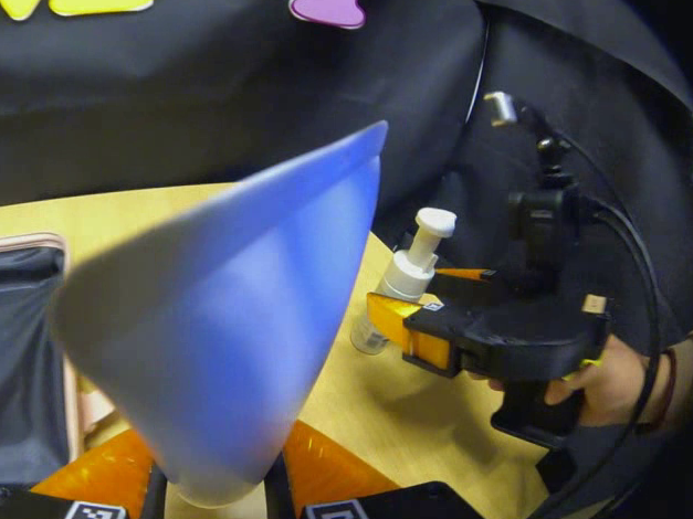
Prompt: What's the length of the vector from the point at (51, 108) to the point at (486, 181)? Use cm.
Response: 85.5 cm.

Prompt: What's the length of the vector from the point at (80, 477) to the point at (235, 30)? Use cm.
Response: 56.7 cm.

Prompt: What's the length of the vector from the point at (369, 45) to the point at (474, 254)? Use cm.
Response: 62.2 cm.

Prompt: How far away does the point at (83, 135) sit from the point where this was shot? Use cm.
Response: 36.4 cm.

